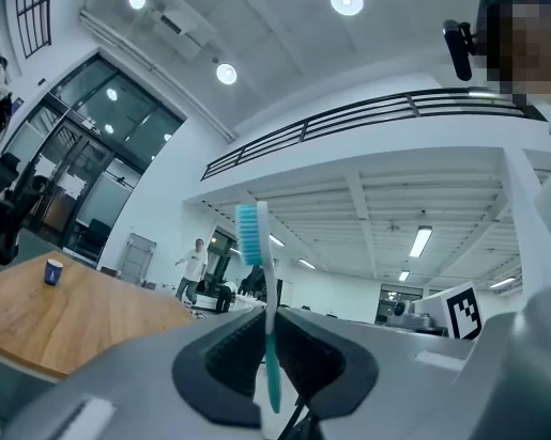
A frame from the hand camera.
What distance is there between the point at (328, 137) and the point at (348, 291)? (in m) ~5.851 metres
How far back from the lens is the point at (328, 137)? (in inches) ~68.1 inches
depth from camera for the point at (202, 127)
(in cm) ~436.8 centimetres
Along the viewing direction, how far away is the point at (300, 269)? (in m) ~6.999 metres
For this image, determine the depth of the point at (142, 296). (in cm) ~83.0 centimetres
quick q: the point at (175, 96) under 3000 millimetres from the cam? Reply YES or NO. NO
